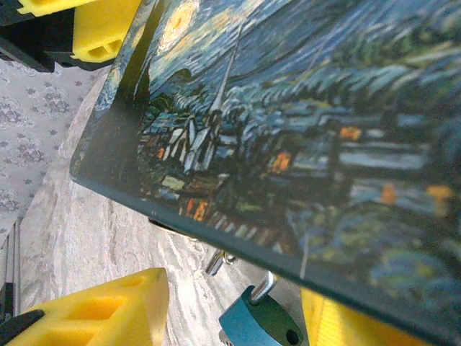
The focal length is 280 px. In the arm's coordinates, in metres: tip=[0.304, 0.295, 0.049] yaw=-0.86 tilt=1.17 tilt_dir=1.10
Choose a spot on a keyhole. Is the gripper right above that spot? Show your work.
Keyhole: at (292, 335)
Where the gripper would land: (285, 291)
Gap right in the picture ≈ 0.003 m
Gap up in the picture ≈ -0.016 m
Picture right, in the arm's axes = (cos(yaw), sin(yaw)) = (cos(-0.86), sin(-0.86)) = (0.652, -0.758)
Picture up, in the arm's axes = (-sin(yaw), cos(yaw)) = (0.758, 0.652)
Move = gap right × picture right + gap up × picture up = 0.003 × (0.652, -0.758) + (-0.016) × (0.758, 0.652) = (-0.010, -0.013) m
Target = tip + move = (0.304, 0.295) + (-0.010, -0.013) = (0.294, 0.282) m
Length of the move = √((-0.010)² + (-0.013)²) = 0.016 m
Lined up (within 0.02 m)? 0.016 < 0.02, so yes
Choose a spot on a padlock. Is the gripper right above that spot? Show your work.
Padlock: at (255, 321)
Where the gripper would land: (285, 291)
Gap right in the picture ≈ -0.001 m
Gap up in the picture ≈ -0.011 m
Picture right, in the arm's axes = (cos(yaw), sin(yaw)) = (cos(-0.86), sin(-0.86)) = (0.652, -0.758)
Picture up, in the arm's axes = (-sin(yaw), cos(yaw)) = (0.758, 0.652)
Move = gap right × picture right + gap up × picture up = -0.001 × (0.652, -0.758) + (-0.011) × (0.758, 0.652) = (-0.009, -0.006) m
Target = tip + move = (0.304, 0.295) + (-0.009, -0.006) = (0.295, 0.289) m
Length of the move = √((-0.009)² + (-0.006)²) = 0.011 m
Lined up (within 0.02 m)? 0.011 < 0.02, so yes
